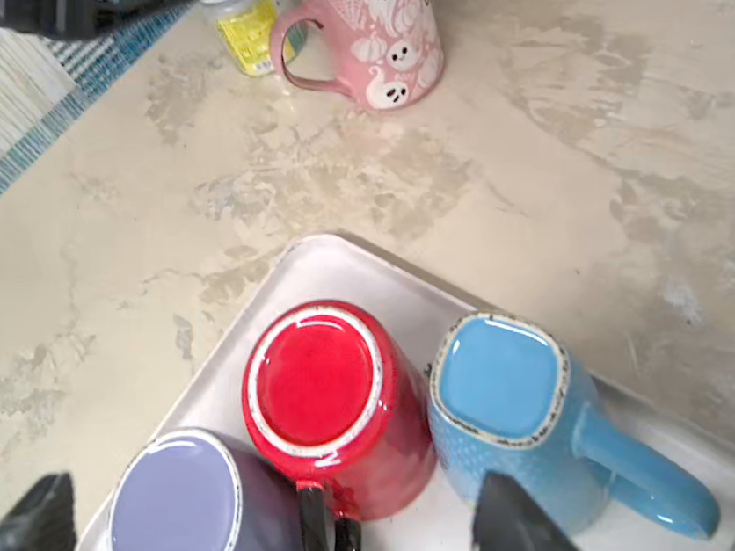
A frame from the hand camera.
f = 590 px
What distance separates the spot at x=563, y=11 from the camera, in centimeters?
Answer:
47.8cm.
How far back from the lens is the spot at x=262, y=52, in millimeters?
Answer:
527mm.
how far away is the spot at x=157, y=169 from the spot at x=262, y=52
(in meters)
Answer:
0.144m.
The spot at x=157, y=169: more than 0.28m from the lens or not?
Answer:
Yes.
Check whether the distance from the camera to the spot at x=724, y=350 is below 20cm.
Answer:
No.
